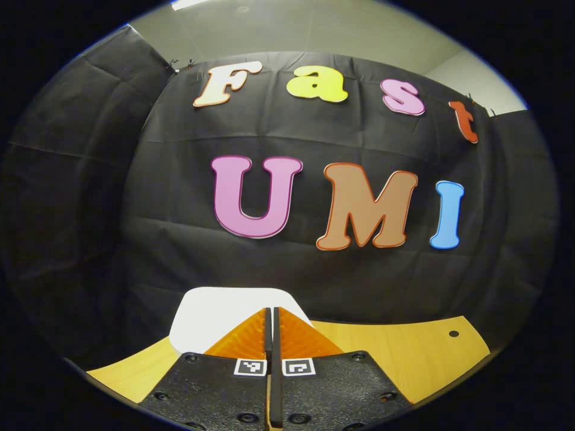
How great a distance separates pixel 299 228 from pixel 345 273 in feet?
0.804

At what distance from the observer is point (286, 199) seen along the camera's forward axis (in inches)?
23.14

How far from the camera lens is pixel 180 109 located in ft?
1.971

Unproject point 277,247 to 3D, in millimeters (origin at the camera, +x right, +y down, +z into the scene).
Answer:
(-34, 120, 614)

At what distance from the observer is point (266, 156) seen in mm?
585

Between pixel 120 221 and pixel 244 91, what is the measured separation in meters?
0.801

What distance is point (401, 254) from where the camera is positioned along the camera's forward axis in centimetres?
57.0

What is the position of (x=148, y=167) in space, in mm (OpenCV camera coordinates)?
(-567, -228, 605)

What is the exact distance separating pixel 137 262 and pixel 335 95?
1114 millimetres

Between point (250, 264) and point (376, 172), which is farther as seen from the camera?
point (250, 264)

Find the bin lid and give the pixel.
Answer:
(218,314)

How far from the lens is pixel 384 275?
0.586 metres

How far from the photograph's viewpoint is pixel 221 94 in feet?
1.923

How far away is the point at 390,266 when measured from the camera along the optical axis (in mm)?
580

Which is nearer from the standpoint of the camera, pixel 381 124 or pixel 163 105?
pixel 381 124

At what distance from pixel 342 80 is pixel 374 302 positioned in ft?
3.200

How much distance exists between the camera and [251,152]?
0.590 meters
